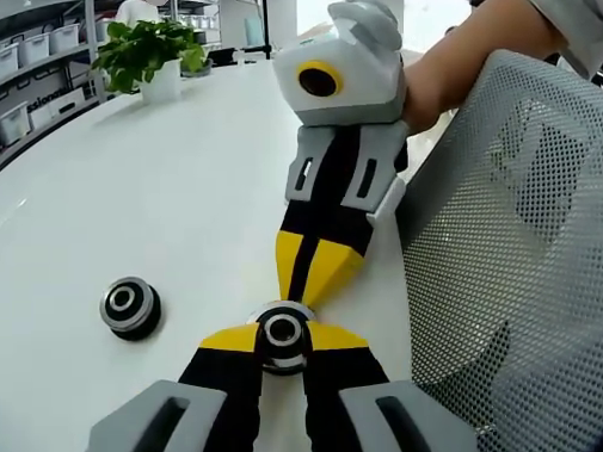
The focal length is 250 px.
1. How far away from the viewer does the point at <129, 395> sit? (in centimeters)
9.9cm
2. The point at <411, 18> is how far from the camera? (in centimeters)
354.7cm
3. What's the 3D distance the point at <411, 18> to the point at <157, 51>? (in centimeters)
557.5cm
4. Give me the range from the camera to the point at <460, 86>. (in centimeters)
17.7cm
